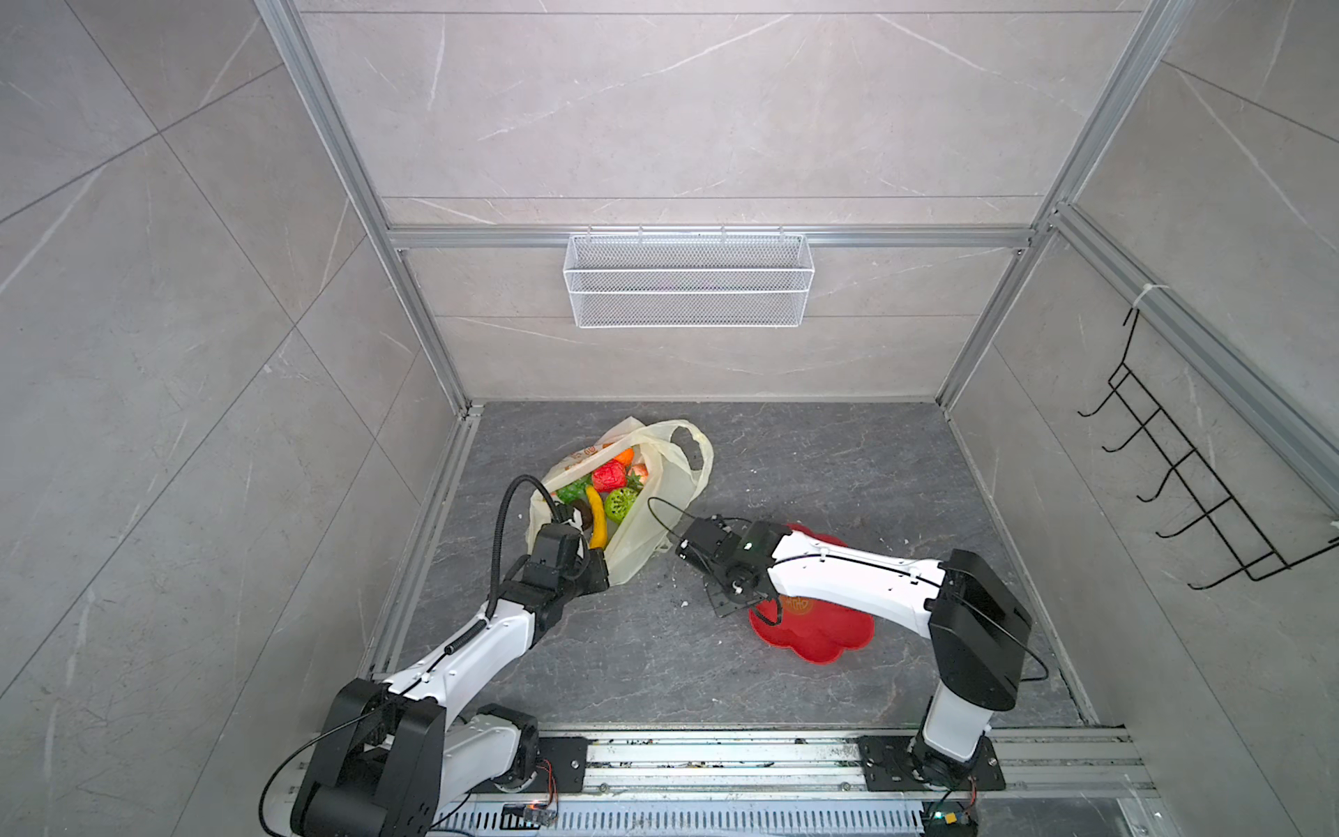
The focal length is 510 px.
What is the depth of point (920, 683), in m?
0.831
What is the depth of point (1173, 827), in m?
0.711
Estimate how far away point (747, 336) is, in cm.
112.0
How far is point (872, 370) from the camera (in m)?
1.199
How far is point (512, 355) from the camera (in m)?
1.156
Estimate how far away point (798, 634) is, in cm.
85.5
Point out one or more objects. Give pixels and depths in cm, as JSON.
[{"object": "black wire hook rack", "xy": [1185, 462], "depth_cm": 68.6}, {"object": "white wire mesh basket", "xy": [646, 292], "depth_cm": 94.5}, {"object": "aluminium rail at front", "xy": [708, 768], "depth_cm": 76.1}]
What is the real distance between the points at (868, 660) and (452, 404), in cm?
105.5
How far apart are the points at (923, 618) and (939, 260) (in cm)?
78.2
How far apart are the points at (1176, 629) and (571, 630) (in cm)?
90.0
